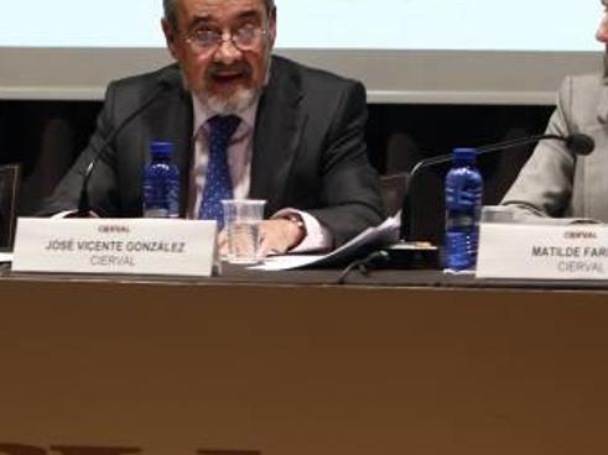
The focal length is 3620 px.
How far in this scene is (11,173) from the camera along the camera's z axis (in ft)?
25.7

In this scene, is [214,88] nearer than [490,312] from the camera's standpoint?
No

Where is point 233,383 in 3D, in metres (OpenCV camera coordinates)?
(-0.09, 0.20, 4.63)

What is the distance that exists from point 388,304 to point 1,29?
537cm

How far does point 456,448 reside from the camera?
455cm

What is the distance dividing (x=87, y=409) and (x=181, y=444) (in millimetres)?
134

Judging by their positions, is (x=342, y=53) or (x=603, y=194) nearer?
(x=603, y=194)

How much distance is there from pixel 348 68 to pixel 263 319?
504cm

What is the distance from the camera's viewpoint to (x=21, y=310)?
469cm

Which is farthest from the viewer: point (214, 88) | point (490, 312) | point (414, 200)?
point (414, 200)

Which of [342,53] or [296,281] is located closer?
[296,281]

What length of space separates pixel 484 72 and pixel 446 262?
4.30 meters

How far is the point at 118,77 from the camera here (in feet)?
32.1

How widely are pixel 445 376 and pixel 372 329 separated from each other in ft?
0.38

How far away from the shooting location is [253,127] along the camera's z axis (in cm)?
733

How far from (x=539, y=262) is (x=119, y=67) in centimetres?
525

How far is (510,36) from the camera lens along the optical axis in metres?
9.53

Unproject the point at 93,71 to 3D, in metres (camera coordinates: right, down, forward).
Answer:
(-0.57, -0.43, 9.84)

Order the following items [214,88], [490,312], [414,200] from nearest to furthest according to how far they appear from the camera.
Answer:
[490,312], [214,88], [414,200]

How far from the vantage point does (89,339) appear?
15.4ft

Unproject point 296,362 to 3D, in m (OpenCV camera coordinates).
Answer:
(-0.01, 0.17, 4.61)

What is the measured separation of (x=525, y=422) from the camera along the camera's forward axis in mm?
4523

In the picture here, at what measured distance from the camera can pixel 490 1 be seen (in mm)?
9485
